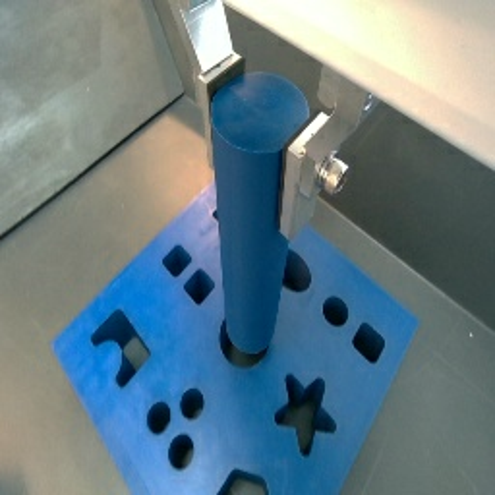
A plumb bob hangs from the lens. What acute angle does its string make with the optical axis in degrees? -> 36
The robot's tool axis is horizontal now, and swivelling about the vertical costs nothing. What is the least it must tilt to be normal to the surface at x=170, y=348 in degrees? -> 90
